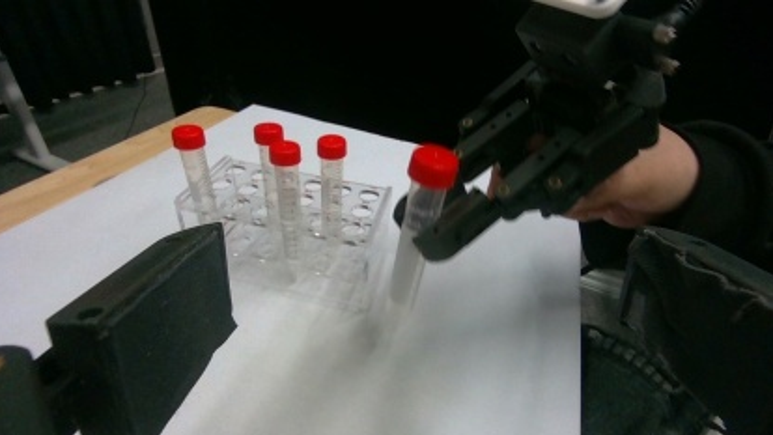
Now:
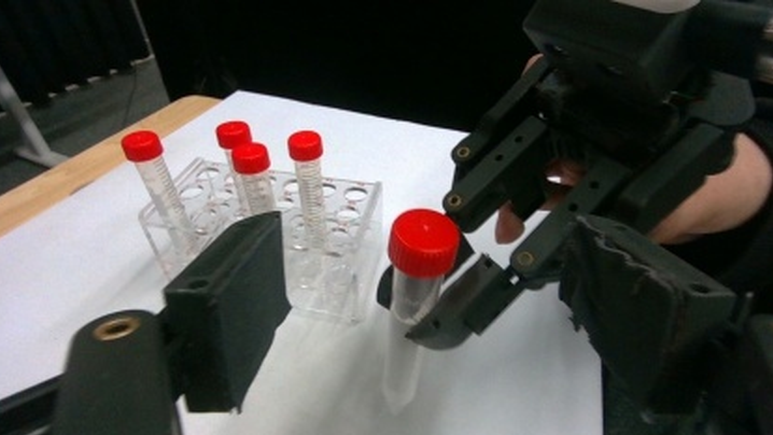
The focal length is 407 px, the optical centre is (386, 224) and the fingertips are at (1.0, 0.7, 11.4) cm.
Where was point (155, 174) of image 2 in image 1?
[197, 163]
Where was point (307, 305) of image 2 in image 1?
[319, 292]
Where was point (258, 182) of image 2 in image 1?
[288, 176]
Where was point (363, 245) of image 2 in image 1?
[373, 242]
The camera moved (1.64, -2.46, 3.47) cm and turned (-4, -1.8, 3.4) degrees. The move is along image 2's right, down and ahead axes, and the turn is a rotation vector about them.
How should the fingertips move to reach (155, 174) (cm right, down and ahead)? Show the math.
In image 1: (197, 163)
Lens distortion: small
With the camera's turn undone = (197, 163) rotated by (4, 1.8, -3.4) degrees = (206, 146)
Disparity in x = 206 − 155 = 51 px
Pixels from centre = 206 − 386 = -180 px
Depth = (focal length × move right − pixels from centre × move ahead) ÷ disparity = (407 × 1.64 − (-180) × 3.47) ÷ 51 = (667.48 − (-624.6)) ÷ 51 = 1292.08 ÷ 51 = 25.3 cm
Right of the camera ≈ -14.5 cm
Down from the camera ≈ -3.2 cm
Offset = (right, down, depth) − fingertips = (-14.5, -3.2, 25.3) − (1.0, 0.7, 11.4) = (-15.5, -3.9, 13.9) cm
Would the fingertips close on that exact spot? no
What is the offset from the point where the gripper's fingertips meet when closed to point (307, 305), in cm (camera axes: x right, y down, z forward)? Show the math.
In image 1: (319, 292)
Lens distortion: small
With the camera's turn undone = (319, 292) rotated by (4, 1.8, -3.4) degrees = (336, 266)
Disparity in y = 266 − 305 = -39 px
Pixels from centre = 266 − 224 = 42 px
Depth = (focal length × move down − pixels from centre × move ahead) ÷ disparity = (407 × (-2.46) − 42 × 3.47) ÷ (-39) = (-1001.22 − 145.74) ÷ (-39) = -1146.96 ÷ (-39) = 29.4 cm
Right of the camera = (x − centre x) × depth ÷ focal length = (307 − 386) × 29.4 ÷ 407 = -5.7 cm
Down from the camera = (y − centre y) × depth ÷ focal length = (305 − 224) × 29.4 ÷ 407 = 5.9 cm
Offset = (right, down, depth) − fingertips = (-5.7, 5.9, 29.4) − (1.0, 0.7, 11.4) = (-6.7, 5.2, 18.0) cm
Would the fingertips close on that exact spot? no
